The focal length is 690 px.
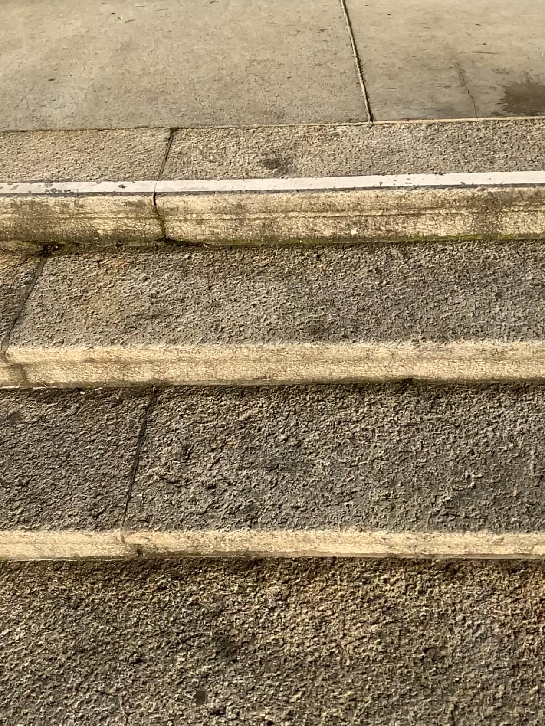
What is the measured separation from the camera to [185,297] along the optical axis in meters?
1.39

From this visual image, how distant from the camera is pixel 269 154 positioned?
154 cm

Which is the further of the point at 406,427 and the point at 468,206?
the point at 468,206

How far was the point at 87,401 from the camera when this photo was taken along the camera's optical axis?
1.36 m

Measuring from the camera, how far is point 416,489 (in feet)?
3.82

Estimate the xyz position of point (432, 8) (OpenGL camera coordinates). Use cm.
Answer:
(58, 128, -245)

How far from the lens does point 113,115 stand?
5.82ft

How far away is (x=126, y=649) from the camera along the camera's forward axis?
3.68 ft

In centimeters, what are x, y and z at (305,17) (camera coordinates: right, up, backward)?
(12, 124, -244)

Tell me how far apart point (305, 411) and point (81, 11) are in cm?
213

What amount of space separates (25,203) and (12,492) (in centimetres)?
61

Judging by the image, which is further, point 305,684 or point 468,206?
point 468,206

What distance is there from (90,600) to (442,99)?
4.72 ft

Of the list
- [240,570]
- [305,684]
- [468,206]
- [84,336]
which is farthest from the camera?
[468,206]

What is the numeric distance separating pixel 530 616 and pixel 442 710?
22cm

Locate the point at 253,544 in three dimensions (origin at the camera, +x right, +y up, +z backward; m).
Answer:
(-0.03, -0.30, -1.14)

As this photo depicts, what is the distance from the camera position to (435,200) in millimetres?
1425

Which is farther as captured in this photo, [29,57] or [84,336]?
[29,57]

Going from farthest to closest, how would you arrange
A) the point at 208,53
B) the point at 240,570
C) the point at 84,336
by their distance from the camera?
the point at 208,53 → the point at 84,336 → the point at 240,570

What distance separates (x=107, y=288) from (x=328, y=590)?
735 millimetres

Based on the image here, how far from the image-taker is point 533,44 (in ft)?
6.82

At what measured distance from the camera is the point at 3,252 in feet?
4.97

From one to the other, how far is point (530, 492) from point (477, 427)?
160 millimetres
